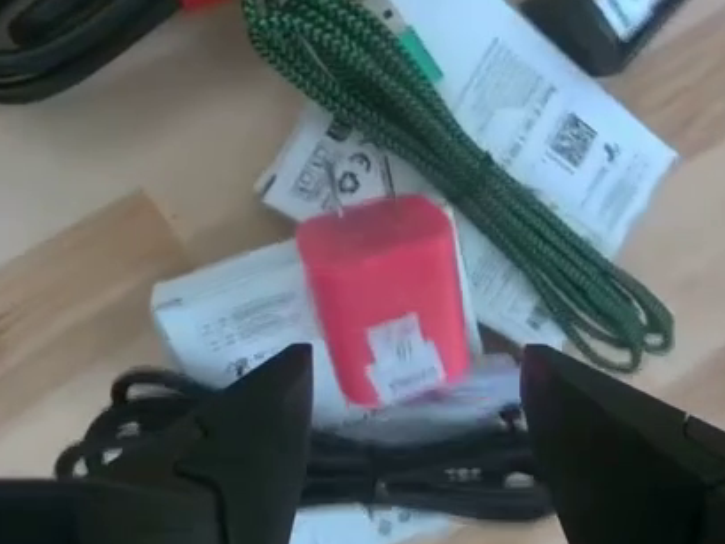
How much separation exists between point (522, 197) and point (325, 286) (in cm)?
7.3

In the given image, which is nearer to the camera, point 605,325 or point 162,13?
point 162,13

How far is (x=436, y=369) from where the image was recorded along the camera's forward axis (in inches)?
5.15

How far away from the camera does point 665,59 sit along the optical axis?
0.658ft

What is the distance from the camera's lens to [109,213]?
0.531 ft

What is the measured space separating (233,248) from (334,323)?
0.06 meters

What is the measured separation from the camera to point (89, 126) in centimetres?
15.4

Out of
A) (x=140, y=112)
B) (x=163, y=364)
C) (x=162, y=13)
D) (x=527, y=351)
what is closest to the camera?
(x=527, y=351)

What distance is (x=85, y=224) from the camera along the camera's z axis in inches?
6.33

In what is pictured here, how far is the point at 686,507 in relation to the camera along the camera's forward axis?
0.199 feet

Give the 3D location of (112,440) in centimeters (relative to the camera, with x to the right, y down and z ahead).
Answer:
(-6.1, 4.1, 14.1)

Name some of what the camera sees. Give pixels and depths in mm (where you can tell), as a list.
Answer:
- green braided cord (461, 163)
- red-pink block (381, 300): 122 mm

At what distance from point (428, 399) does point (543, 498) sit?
51 millimetres

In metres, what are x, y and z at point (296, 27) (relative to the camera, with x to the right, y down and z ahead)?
(-0.015, -0.055, 0.129)

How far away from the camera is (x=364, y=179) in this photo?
0.16 m

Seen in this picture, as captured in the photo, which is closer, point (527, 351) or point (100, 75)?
point (527, 351)

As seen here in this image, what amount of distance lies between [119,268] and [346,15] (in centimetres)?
9.5

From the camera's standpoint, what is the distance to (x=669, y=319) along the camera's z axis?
0.19 metres
